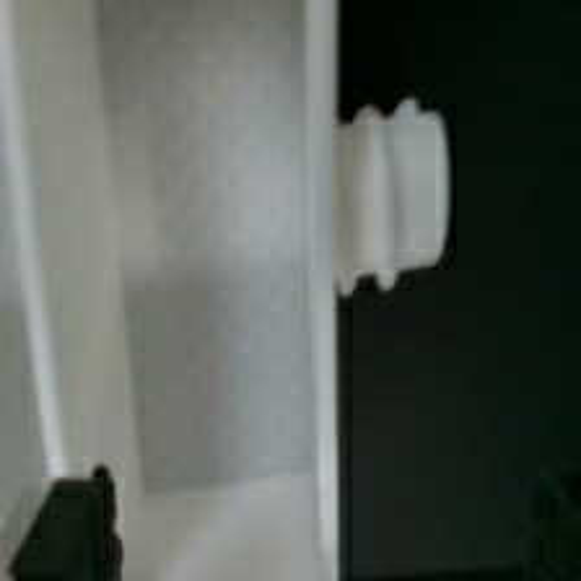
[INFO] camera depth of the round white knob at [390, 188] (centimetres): 9
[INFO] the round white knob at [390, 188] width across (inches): 1
